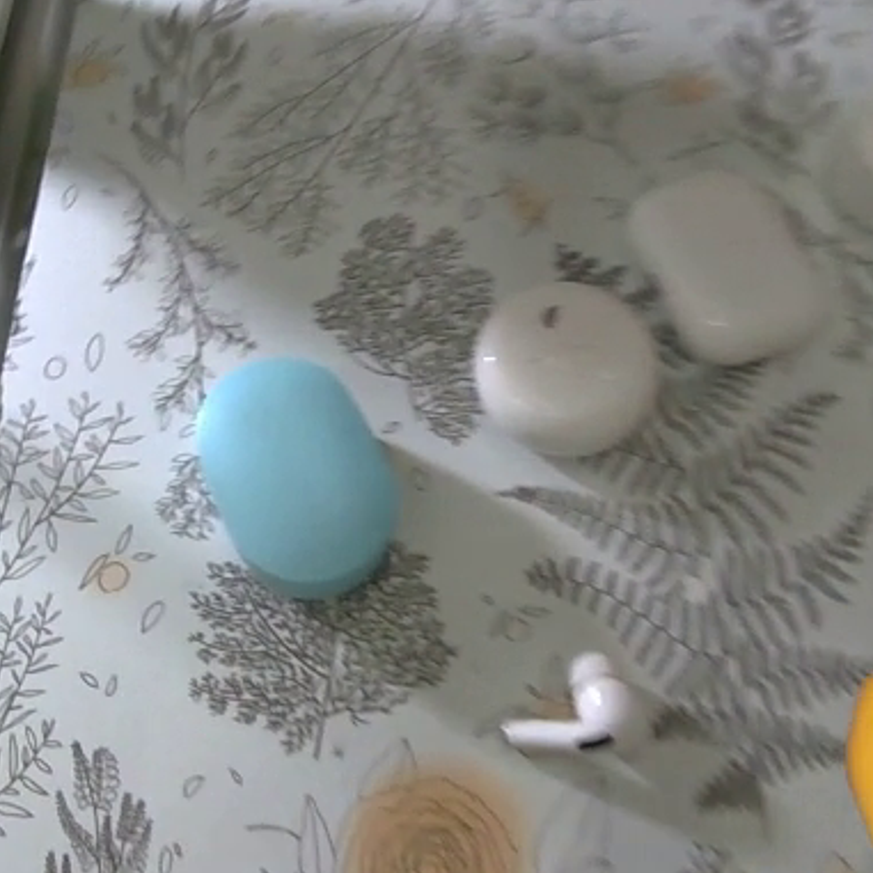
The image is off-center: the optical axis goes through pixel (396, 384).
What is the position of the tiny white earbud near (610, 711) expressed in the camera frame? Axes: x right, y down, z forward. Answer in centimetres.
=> (4.8, 7.3, 19.8)
